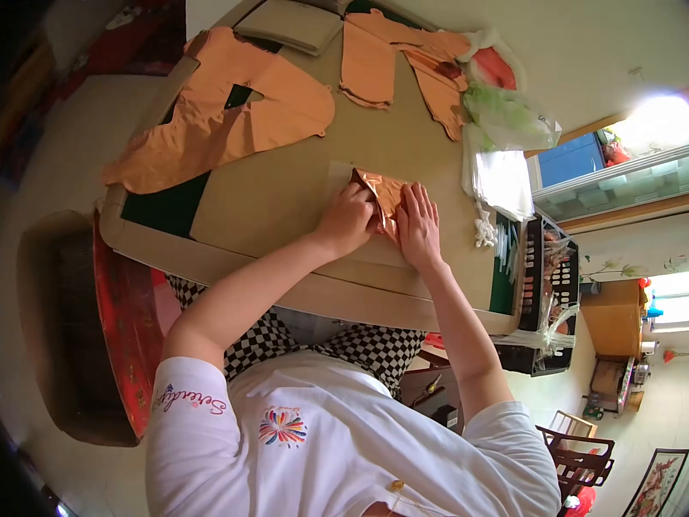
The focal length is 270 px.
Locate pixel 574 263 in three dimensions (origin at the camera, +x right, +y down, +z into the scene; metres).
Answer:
(0.803, 0.021, 0.672)

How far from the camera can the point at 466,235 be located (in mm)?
516

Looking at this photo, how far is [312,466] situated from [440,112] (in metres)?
0.697

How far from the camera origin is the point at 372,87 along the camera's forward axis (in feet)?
1.582

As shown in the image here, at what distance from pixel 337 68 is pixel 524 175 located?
564 millimetres

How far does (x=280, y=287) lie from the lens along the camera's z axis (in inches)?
13.24

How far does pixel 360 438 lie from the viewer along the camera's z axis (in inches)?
9.51

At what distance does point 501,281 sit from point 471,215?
7.12 inches

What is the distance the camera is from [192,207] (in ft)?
1.127

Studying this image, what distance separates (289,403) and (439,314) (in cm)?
27.2

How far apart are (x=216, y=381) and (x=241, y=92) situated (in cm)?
44.8

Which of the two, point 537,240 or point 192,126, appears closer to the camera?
point 192,126

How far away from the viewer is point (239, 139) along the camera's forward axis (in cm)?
37.3

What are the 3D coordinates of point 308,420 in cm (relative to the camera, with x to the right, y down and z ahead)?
(-4.5, 18.1, 25.5)

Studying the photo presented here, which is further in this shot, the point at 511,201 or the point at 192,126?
the point at 511,201

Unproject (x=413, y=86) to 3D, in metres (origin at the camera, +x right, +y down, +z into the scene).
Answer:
(0.152, -0.409, 0.515)

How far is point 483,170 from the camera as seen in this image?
54.4 cm

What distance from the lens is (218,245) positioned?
332 millimetres

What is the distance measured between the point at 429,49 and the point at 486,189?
1.512 ft

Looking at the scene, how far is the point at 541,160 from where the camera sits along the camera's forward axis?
6.558 ft
